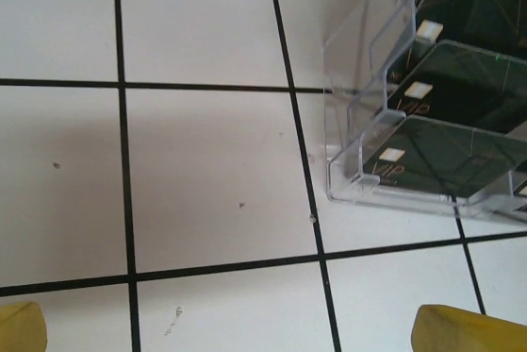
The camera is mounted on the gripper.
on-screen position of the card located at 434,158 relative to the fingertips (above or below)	above
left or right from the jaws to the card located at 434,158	right
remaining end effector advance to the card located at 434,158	0.117m
